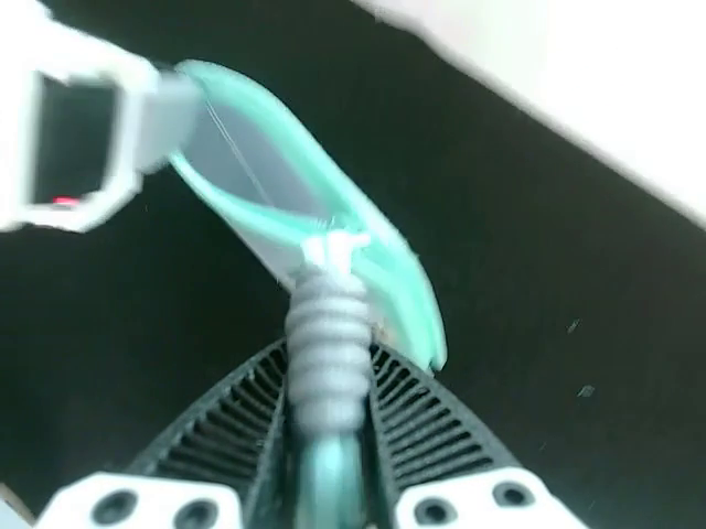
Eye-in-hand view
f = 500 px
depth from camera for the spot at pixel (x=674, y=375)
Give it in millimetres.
395 millimetres.
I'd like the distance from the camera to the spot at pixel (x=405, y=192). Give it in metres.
0.456 metres.
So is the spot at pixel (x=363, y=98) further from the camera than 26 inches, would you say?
No.
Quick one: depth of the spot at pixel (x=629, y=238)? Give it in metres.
0.449 metres.
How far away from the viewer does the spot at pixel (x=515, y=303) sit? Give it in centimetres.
41.4 centimetres.
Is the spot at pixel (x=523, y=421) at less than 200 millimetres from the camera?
No.
